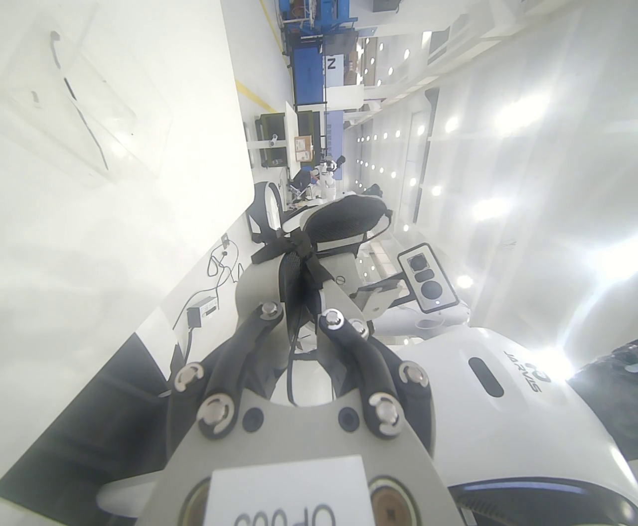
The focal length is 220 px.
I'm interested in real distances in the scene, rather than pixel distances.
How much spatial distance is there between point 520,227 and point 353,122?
4.63 meters

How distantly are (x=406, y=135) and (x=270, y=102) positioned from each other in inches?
160.95

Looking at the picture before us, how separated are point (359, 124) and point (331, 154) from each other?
135.0 cm

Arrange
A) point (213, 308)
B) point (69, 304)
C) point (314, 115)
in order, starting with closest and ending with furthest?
point (69, 304), point (213, 308), point (314, 115)

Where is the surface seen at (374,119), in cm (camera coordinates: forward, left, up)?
(618.7, -188.4, 395.0)

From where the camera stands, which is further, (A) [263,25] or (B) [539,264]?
(B) [539,264]

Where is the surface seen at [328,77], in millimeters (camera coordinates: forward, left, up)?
(4815, -473, 3969)

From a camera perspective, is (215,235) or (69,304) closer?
(69,304)

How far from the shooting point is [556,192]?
337.5 centimetres

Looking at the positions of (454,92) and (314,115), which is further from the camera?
(454,92)

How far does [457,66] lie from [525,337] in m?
5.30

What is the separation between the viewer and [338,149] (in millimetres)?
5878

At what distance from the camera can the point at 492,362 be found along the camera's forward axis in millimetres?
384

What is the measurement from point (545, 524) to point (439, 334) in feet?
0.90

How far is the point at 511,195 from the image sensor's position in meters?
3.86

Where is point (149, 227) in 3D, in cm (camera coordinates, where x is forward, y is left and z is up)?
(27.0, 19.1, 4.0)

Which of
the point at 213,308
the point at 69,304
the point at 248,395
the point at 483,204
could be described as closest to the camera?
the point at 248,395

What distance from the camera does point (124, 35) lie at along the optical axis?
9.63 inches

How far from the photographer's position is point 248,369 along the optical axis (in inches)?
3.04

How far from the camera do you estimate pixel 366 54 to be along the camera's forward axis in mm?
5219

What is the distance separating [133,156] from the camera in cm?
25.2

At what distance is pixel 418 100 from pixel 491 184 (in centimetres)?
279.3

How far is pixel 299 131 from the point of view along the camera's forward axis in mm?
2574
